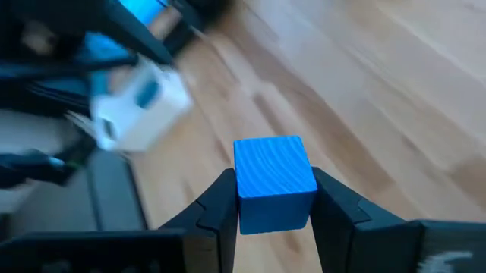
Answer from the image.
Width-wise, the blue block near (276, 180) comes in at 1.1 inches.
The picture puts the blue block near (276, 180) at a depth of 3.6 inches.
